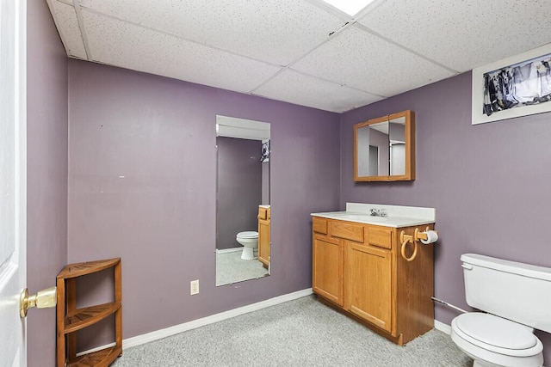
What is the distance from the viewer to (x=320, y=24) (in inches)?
59.1

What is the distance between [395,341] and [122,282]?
217cm

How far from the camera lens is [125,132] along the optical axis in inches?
80.7

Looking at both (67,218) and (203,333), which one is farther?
(203,333)

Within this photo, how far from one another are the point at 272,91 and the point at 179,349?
231 cm

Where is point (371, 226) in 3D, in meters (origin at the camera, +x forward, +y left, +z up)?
(2.23, -0.80, -0.36)

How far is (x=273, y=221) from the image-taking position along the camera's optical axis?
110 inches

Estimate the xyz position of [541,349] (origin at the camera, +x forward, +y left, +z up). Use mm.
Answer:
(1479, -1476, -921)

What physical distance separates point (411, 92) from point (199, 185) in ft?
7.01

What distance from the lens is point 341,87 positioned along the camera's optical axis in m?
2.44

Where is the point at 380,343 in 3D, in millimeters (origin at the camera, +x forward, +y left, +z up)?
(2104, -831, -1262)

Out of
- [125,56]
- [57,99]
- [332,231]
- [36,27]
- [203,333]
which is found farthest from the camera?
[332,231]

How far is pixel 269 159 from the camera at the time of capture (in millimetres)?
2777

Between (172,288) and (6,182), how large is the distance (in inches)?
75.9

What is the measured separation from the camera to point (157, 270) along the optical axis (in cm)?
216

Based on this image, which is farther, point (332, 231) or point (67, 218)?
point (332, 231)

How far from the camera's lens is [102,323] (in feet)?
6.43

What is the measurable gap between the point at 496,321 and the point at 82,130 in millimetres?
3076

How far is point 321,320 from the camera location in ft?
8.07

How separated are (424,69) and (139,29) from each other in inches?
79.0

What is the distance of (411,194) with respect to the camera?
8.24 ft

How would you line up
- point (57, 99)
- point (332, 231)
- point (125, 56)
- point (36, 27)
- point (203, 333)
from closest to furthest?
point (36, 27) < point (57, 99) < point (125, 56) < point (203, 333) < point (332, 231)

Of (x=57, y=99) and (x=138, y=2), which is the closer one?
(x=138, y=2)
